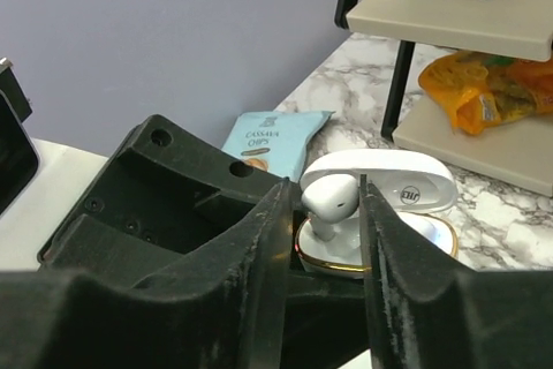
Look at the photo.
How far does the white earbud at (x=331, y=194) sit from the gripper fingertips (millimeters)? 2
